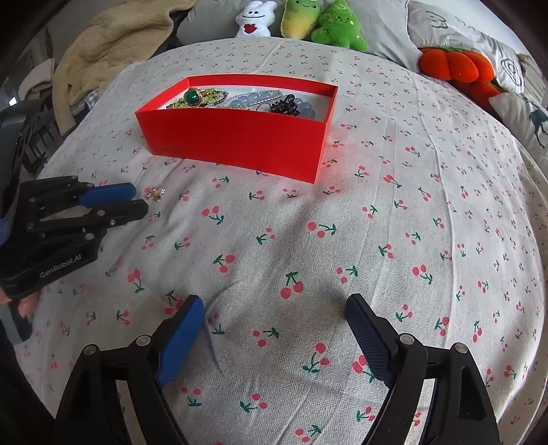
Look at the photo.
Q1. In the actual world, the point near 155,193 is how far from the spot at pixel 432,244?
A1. About 9.3 inches

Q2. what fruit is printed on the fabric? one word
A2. cherries

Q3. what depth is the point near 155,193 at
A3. About 6.4 inches

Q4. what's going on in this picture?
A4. robot grippers are over a bed with a cherry-print sheet, where a red box of jewelry sits near a small shiny piece, with plush toys in the background.

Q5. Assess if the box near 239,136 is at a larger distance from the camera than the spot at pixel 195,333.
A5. Yes

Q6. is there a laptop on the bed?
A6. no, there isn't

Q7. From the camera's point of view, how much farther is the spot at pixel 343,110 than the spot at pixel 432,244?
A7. About 3.3 inches

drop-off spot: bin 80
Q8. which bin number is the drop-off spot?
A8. the drop-off spot is bin 80.

